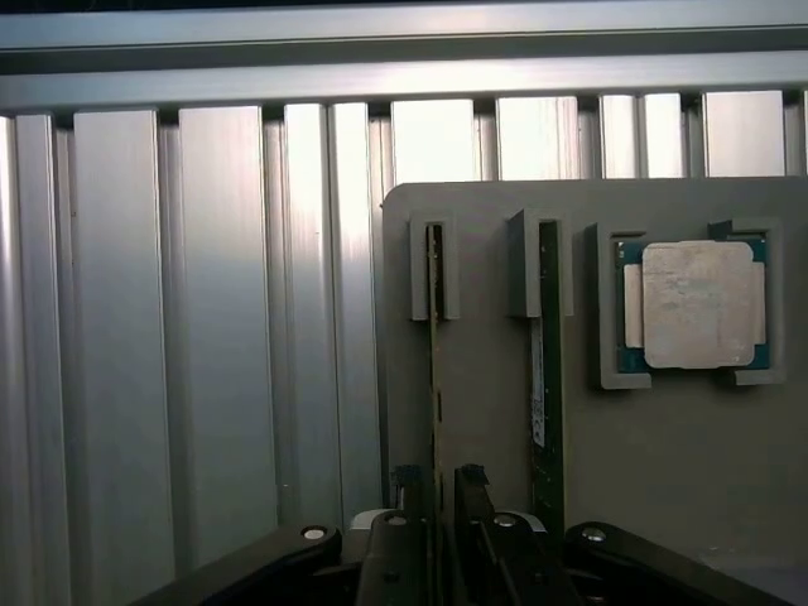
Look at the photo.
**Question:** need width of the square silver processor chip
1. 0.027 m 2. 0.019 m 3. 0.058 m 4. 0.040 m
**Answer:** 4. 0.040 m

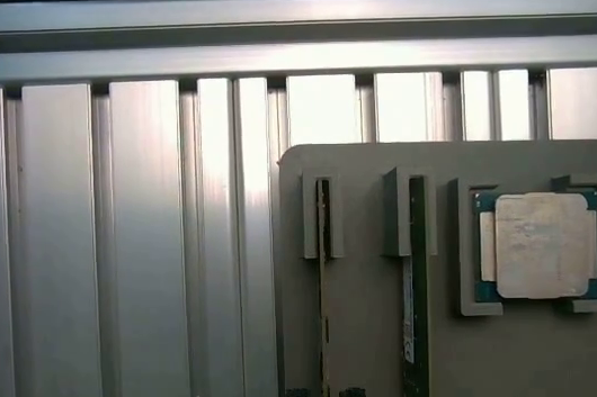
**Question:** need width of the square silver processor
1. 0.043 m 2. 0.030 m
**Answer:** 1. 0.043 m

